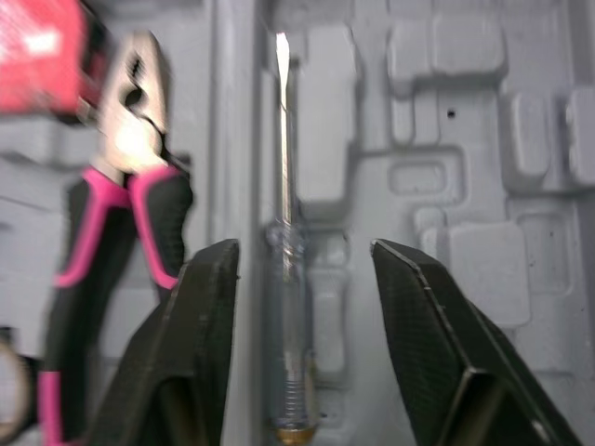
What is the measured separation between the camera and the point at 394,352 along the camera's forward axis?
0.087 meters

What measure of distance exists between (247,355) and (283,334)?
0.013m

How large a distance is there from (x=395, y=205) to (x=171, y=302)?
3.35 inches

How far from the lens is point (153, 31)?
0.497ft

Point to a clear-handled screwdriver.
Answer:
(284, 308)

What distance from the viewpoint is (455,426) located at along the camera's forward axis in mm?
62

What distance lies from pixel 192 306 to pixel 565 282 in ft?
0.370

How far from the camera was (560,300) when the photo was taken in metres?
0.112

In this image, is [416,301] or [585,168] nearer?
[416,301]

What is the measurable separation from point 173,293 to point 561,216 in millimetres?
117

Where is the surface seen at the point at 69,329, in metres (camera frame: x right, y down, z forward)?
(-0.079, 0.037, 0.126)

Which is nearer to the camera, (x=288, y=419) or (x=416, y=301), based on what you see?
(x=416, y=301)

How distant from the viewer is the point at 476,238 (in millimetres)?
107

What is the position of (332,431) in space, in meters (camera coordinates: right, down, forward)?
(0.012, 0.070, 0.122)

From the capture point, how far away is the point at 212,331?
0.068m

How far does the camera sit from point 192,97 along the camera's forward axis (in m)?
0.127

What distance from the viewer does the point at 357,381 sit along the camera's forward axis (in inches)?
4.93
